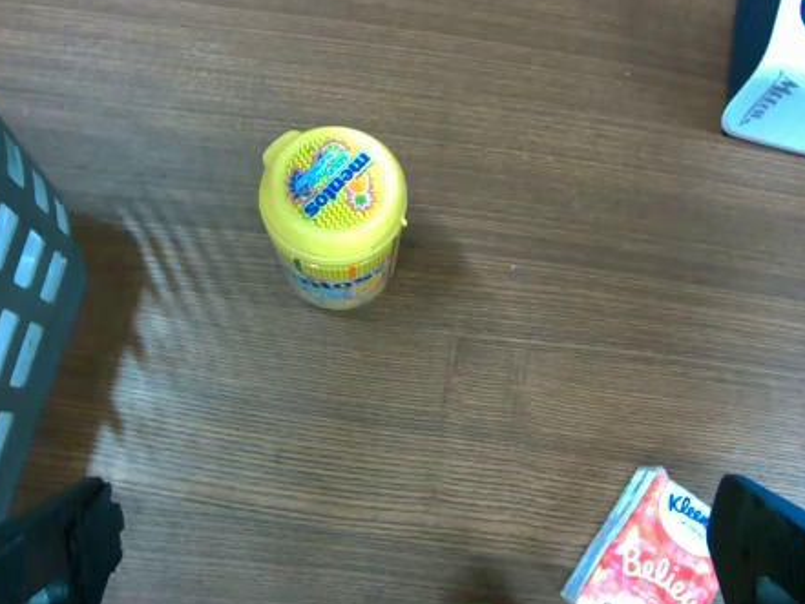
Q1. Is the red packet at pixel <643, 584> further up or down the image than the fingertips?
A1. The red packet at pixel <643, 584> is further down in the image.

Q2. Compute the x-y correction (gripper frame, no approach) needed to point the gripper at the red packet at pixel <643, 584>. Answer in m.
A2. Move the gripper 0.099m right and 0.149m down.

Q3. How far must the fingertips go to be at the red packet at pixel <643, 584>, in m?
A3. approx 0.206m

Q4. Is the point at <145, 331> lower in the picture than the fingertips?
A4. No.

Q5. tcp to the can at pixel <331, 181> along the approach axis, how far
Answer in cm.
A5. Still 14.7cm.

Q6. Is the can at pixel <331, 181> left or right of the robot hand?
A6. From what I can see, left.

